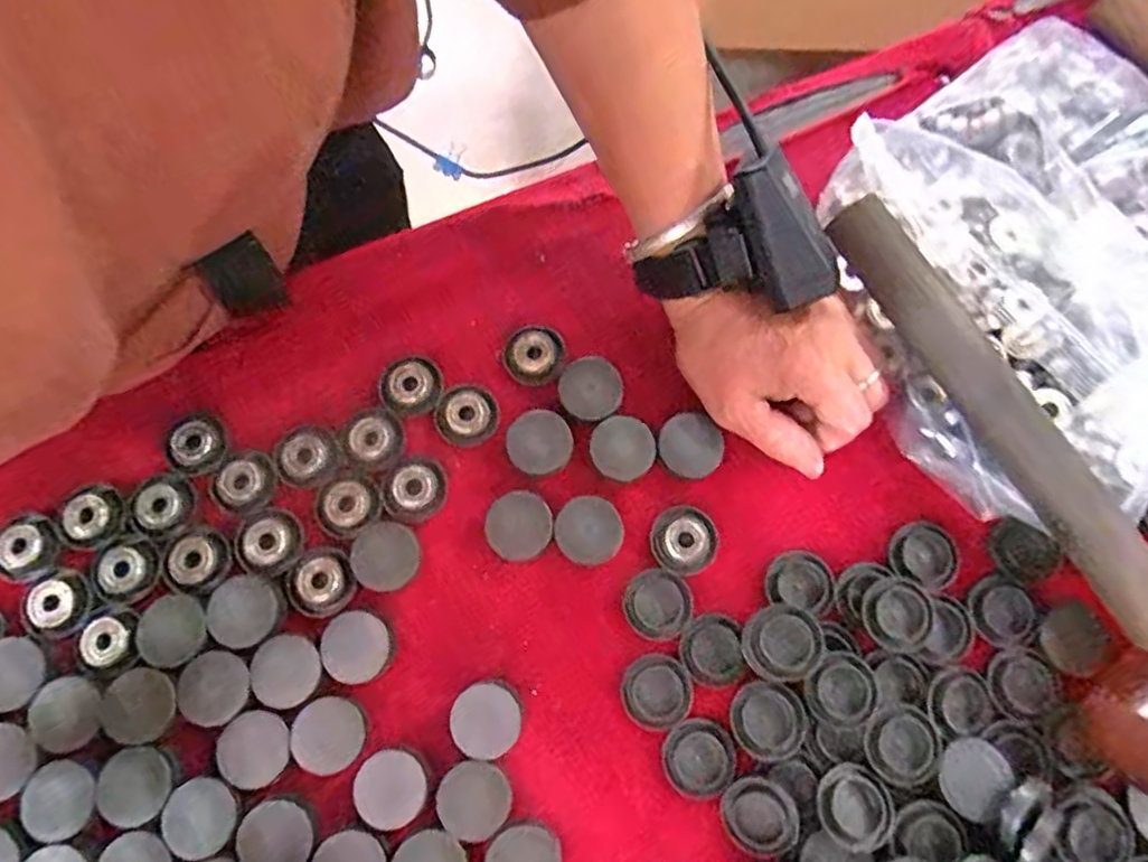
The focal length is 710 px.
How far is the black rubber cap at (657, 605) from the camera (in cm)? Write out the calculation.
Opposite edges: (657, 568), (657, 641)
True size ≈ 3.5 cm
Apparent size = 641 − 568 = 73 px
Depth = focal length × true size ÷ apparent size = 710 × 3.5 ÷ 73 = 34.0 cm
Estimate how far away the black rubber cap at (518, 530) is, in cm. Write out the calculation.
Opposite edges: (518, 490), (518, 562)
True size ≈ 3.5 cm
Apparent size = 562 − 490 = 72 px
Depth = focal length × true size ÷ apparent size = 710 × 3.5 ÷ 72 = 34.5 cm
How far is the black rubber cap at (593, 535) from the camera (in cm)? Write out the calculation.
Opposite edges: (588, 495), (588, 566)
True size ≈ 3.4 cm
Apparent size = 566 − 495 = 71 px
Depth = focal length × true size ÷ apparent size = 710 × 3.4 ÷ 71 = 34.0 cm
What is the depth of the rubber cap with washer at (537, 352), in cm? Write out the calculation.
Opposite edges: (503, 354), (564, 354)
True size ≈ 3.2 cm
Apparent size = 564 − 503 = 61 px
Depth = focal length × true size ÷ apparent size = 710 × 3.2 ÷ 61 = 37.2 cm
